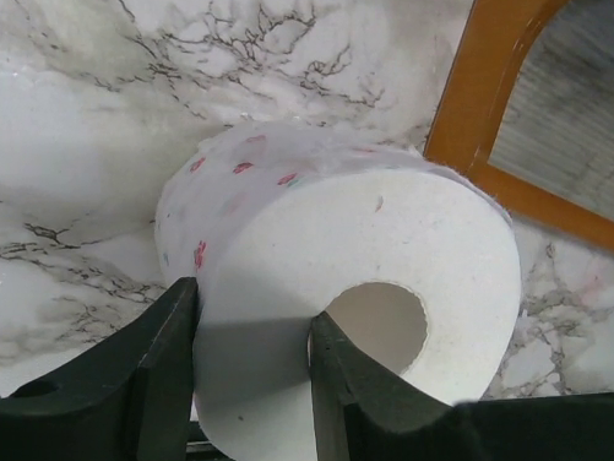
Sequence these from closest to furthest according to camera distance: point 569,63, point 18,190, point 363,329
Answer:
point 363,329
point 18,190
point 569,63

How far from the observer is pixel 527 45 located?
261mm

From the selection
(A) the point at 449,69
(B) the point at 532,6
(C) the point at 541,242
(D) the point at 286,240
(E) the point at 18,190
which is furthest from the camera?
(C) the point at 541,242

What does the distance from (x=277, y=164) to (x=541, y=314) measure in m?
0.317

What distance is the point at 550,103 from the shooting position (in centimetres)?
33.6

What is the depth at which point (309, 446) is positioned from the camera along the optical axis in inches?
5.70

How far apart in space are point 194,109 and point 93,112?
0.046 m

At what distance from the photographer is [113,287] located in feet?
0.753

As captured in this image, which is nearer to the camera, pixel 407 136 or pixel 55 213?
pixel 55 213

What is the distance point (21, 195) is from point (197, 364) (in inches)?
5.53

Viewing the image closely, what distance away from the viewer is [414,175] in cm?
13.2

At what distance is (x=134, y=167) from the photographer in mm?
224

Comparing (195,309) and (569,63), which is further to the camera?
(569,63)

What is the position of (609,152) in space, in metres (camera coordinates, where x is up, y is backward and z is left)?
(0.058, -0.374, -0.227)

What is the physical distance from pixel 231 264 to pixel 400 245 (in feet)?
0.158

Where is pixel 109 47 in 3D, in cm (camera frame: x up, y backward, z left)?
(8.0, -21.0, 8.7)

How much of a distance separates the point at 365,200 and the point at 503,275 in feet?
0.183

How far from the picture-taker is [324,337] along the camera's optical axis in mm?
114

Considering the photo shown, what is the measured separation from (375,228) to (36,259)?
16.4cm

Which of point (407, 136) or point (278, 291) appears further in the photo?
point (407, 136)

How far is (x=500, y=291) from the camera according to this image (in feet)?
0.505

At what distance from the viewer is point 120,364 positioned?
0.084 metres

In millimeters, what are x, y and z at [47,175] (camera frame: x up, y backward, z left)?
(24, -208, 115)
